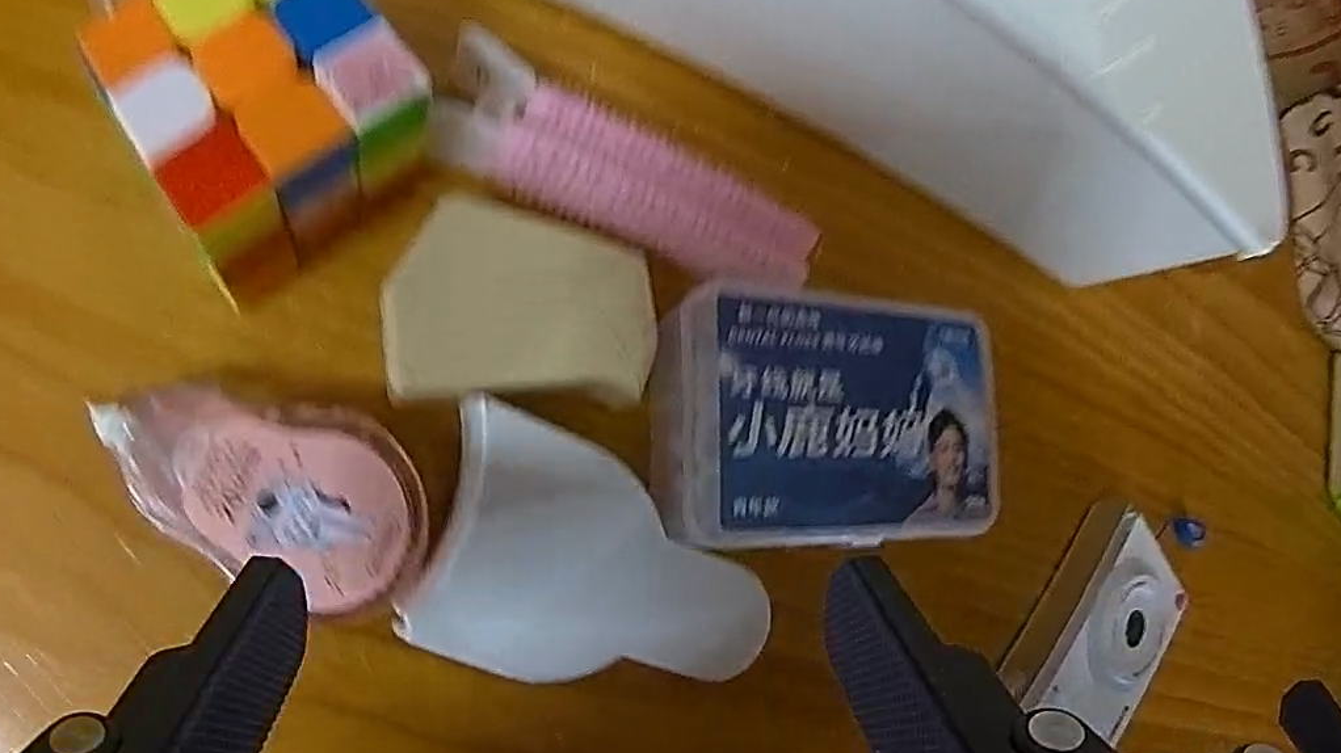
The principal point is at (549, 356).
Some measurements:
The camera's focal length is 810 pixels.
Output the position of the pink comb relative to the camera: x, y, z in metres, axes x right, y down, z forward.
(-0.006, -0.051, 0.184)
